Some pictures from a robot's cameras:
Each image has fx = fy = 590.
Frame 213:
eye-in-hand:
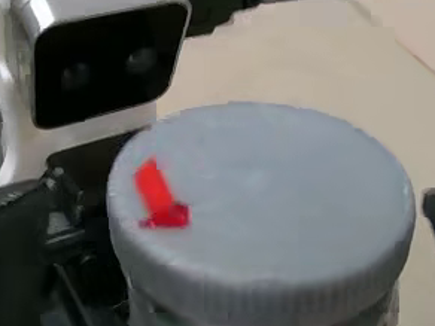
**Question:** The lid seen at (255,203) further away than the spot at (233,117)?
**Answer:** No

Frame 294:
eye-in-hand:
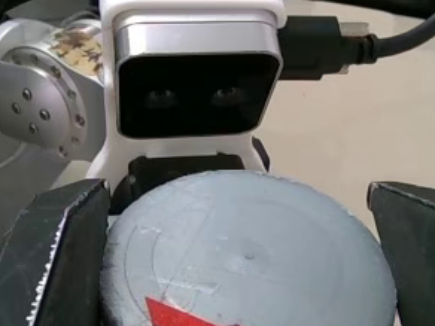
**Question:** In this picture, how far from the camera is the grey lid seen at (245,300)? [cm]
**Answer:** Close to 8.2 centimeters.

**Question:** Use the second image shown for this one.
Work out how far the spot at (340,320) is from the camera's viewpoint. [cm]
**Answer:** Somewhere near 8.1 centimeters.

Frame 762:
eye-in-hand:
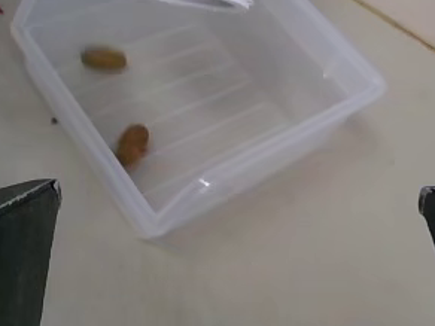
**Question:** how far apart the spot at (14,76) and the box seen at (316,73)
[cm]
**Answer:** It comes to 13.5 centimeters.

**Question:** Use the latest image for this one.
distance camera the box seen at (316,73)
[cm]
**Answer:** About 27.4 centimeters from the camera.

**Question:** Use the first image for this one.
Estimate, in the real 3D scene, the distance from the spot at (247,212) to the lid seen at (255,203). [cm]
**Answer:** It comes to 0.2 centimeters.

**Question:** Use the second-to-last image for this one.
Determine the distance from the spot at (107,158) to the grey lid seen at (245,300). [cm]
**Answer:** Estimated: 11.1 centimeters.

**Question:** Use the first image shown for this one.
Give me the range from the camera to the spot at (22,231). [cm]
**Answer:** About 8.4 centimeters from the camera.

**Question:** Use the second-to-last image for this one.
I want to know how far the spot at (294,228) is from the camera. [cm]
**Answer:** Close to 9.4 centimeters.

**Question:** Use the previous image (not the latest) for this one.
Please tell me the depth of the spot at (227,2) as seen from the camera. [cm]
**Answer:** It's about 14.5 centimeters away.

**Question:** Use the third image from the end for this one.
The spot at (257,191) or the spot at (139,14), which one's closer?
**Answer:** The spot at (257,191) is nearer the lens.

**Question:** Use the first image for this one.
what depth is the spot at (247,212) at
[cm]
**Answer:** Around 8.8 centimeters.

